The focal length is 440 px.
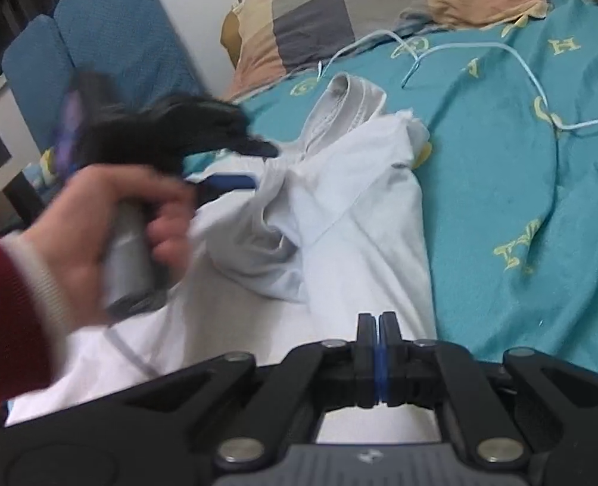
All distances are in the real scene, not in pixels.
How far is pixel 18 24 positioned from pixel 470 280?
1.946 metres

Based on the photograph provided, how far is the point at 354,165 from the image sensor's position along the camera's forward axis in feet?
1.223

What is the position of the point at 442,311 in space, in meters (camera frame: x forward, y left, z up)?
(0.271, -0.091, -0.045)

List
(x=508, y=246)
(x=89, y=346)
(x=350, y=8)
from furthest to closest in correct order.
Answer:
(x=350, y=8)
(x=89, y=346)
(x=508, y=246)

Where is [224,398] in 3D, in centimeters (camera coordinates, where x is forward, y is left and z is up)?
(7.9, 1.5, -2.9)

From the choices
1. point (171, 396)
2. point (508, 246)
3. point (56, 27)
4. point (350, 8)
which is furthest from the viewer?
point (56, 27)

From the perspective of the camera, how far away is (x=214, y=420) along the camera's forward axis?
7.3 cm

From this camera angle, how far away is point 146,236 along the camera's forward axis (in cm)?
27.0

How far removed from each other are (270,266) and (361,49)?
24.02 inches

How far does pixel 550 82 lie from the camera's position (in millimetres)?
444

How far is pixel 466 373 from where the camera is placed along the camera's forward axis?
8.1cm

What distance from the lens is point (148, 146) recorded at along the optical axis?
0.297 m

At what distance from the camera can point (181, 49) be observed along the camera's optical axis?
127.9cm

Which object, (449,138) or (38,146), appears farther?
(38,146)

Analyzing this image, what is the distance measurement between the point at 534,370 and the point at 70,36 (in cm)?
156.5

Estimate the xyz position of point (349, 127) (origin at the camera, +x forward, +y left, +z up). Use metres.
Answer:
(0.443, -0.051, 0.118)

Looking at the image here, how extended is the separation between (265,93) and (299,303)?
0.634 meters

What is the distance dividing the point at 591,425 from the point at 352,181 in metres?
0.313

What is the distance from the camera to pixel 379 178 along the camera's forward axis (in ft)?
1.111

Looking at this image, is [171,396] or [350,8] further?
[350,8]

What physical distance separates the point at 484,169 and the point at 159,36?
3.969 ft

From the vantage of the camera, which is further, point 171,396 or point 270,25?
point 270,25

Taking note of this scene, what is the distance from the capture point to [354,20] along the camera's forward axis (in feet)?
2.724
